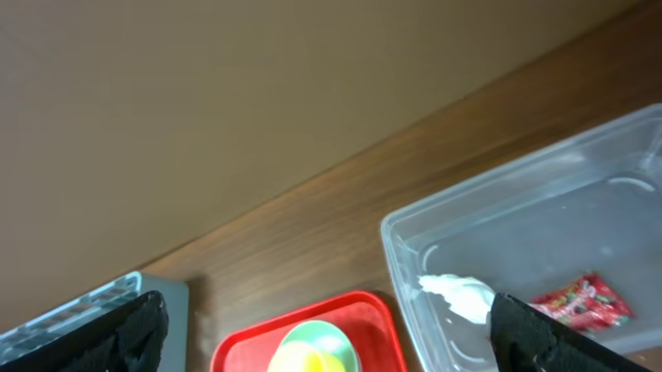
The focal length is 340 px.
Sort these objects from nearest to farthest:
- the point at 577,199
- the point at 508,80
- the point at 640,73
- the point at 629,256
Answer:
the point at 629,256 < the point at 577,199 < the point at 640,73 < the point at 508,80

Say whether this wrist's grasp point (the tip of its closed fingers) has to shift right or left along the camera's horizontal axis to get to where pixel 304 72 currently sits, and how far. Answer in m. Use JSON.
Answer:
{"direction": "left", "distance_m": 0.031}

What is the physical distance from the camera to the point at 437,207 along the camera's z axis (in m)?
0.39

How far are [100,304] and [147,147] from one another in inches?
14.13

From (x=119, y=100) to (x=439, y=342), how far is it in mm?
492

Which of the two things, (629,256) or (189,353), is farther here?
(189,353)

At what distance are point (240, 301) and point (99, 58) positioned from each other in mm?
407

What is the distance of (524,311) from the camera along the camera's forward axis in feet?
0.26

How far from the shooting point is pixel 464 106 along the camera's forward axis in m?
0.55

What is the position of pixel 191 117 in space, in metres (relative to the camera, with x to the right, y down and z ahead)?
(-0.189, -0.094, 0.465)

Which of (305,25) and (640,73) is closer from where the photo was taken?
(305,25)

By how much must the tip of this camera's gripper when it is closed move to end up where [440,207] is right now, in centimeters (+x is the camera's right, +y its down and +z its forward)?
(13.2, -0.8, 29.9)

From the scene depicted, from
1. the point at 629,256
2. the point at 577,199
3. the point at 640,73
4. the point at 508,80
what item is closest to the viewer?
the point at 629,256

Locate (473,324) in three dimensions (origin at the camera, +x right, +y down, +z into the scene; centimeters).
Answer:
(16.9, 16.4, 38.9)

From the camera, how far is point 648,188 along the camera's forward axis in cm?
37.5

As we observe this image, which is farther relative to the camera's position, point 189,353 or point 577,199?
point 189,353

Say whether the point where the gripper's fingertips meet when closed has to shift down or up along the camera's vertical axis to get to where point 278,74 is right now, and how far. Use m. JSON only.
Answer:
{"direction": "up", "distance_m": 0.181}

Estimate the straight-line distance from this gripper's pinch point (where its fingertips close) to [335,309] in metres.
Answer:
0.41

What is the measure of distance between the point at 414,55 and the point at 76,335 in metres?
0.48

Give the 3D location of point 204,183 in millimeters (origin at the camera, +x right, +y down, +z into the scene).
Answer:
(-212, -2, 574)

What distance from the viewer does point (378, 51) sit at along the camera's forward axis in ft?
1.47

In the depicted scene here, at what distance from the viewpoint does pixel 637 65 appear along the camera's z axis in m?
0.45

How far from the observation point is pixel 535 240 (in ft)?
1.32

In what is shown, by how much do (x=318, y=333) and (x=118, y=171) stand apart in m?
0.38

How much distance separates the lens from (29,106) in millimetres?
396

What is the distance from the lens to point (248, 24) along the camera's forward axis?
383mm

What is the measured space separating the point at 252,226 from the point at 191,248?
0.16 m
